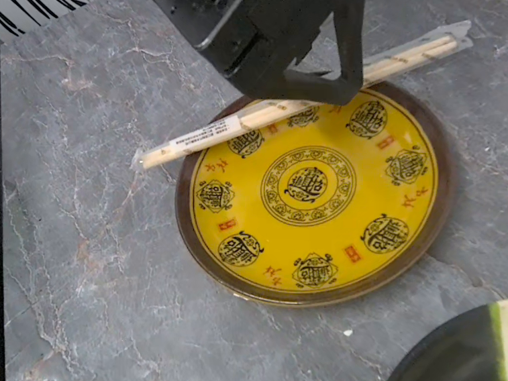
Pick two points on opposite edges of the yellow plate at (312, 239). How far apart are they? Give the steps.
True span ~ 14.3 cm
Edge pixels: (196, 260), (449, 151)
Span in pixels = sqrt((449 - 196)**2 + (260 - 151)**2) = 275 px
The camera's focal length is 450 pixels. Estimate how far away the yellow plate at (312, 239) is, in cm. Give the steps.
Distance from the camera = focal length * true span / span in pixels = 450 * 14.3 / 275 = 23.4 cm
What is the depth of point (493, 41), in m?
0.290
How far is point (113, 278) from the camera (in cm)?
26.1
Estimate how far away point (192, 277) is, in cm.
24.8
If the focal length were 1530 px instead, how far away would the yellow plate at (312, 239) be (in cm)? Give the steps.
Distance from the camera = focal length * true span / span in pixels = 1530 * 14.3 / 275 = 79.6 cm
